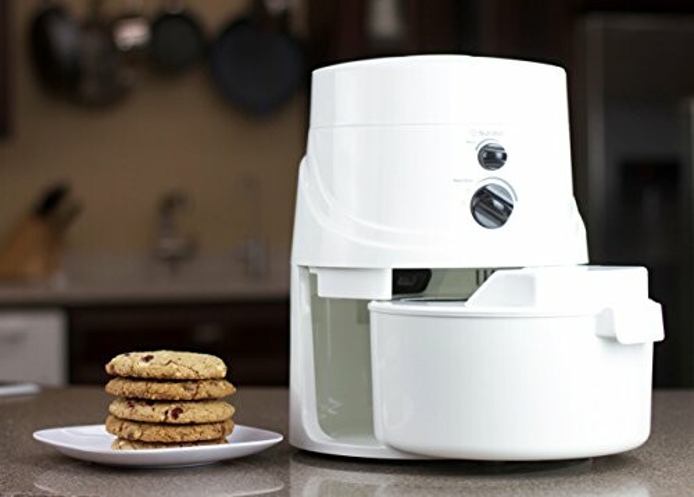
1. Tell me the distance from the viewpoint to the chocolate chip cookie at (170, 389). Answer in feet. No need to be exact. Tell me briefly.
Close to 5 ft.
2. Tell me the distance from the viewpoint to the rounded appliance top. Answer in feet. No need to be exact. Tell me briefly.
Close to 5 ft.
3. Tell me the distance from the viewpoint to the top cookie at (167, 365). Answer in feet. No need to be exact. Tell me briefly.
Close to 5 ft.
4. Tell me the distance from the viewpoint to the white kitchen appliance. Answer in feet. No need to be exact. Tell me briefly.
Close to 6 ft.
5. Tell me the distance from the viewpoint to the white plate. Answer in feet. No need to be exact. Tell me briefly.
Close to 5 ft.
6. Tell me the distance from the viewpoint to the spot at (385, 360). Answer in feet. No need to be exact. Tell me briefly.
Close to 5 ft.
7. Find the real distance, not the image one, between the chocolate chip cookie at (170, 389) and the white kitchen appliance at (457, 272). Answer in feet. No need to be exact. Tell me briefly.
They're about 1 ft apart.
